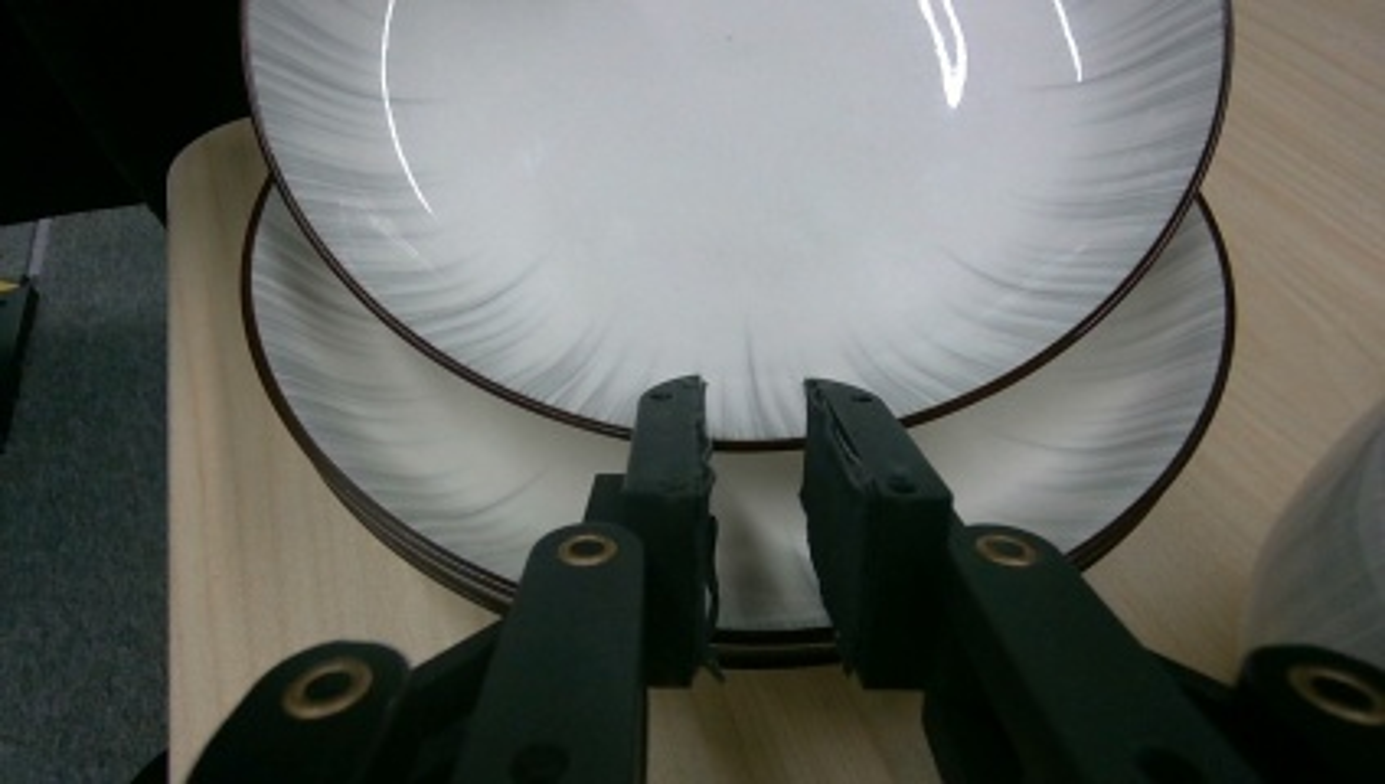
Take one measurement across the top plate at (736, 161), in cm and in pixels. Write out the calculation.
Physical size: about 13.8 cm
Opposite edges: (305, 223), (1171, 223)
Size in the image = 1171 - 305 = 866 px
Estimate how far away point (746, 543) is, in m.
0.108
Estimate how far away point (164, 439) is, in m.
0.881
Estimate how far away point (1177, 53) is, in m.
0.126
